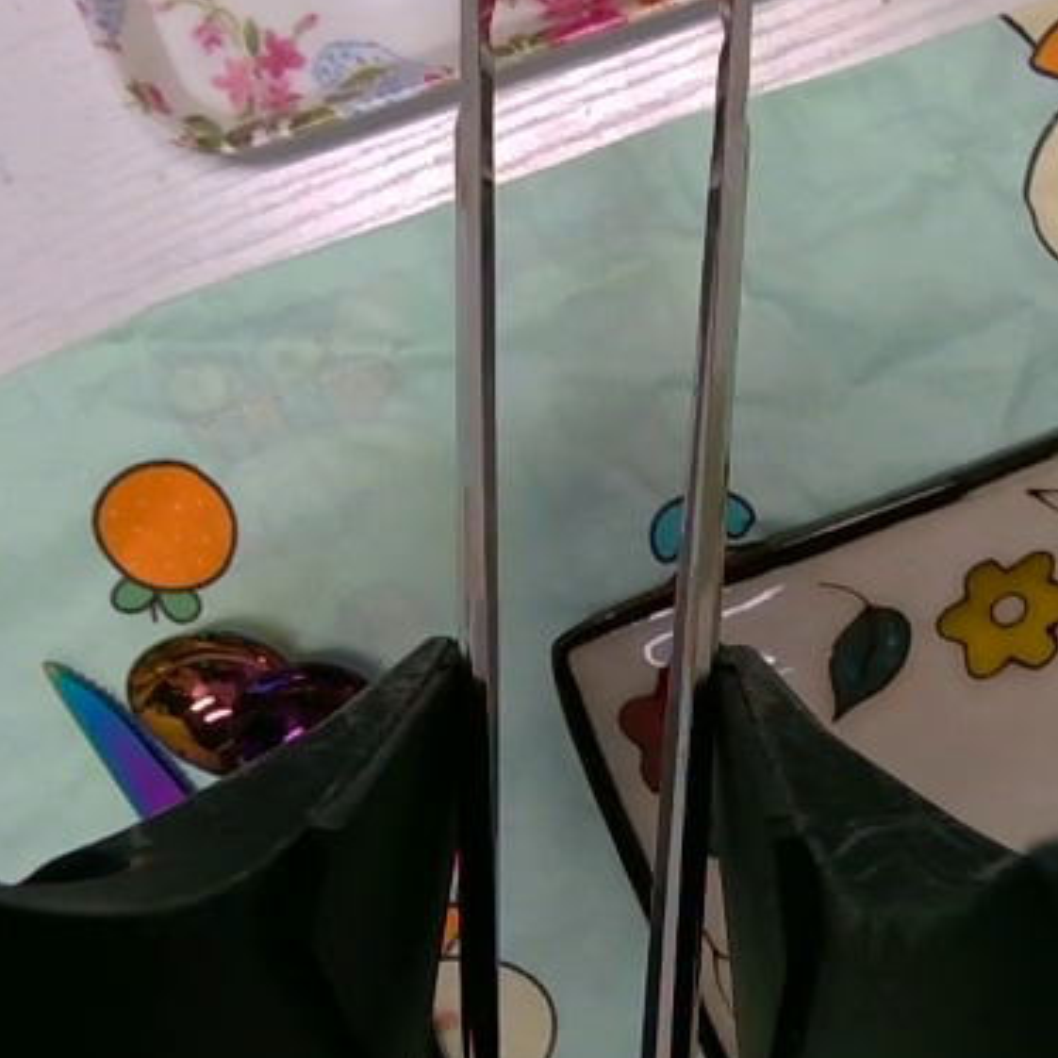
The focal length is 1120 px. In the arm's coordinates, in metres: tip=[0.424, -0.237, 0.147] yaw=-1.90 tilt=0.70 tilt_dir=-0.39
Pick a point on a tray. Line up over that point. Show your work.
Tray: at (264, 1)
Going straight down, the gripper lands at: (584, 515)
Error right in the picture ≈ -0.070 m
Error up in the picture ≈ 0.116 m
Picture right, in the arm's axes = (cos(yaw), sin(yaw)) = (cos(-1.90), sin(-1.90)) = (-0.323, -0.946)
Picture up, in the arm's axes = (-sin(yaw), cos(yaw)) = (0.946, -0.323)
Move = error right × picture right + error up × picture up = -0.070 × (-0.323, -0.946) + 0.116 × (0.946, -0.323) = (0.132, 0.029) m
Target = tip + move = (0.424, -0.237) + (0.132, 0.029) = (0.556, -0.208) m
Length of the move = √(0.132² + 0.029²) = 0.135 m
Lined up already (within 0.02 m)? 0.135 ≥ 0.02, so no
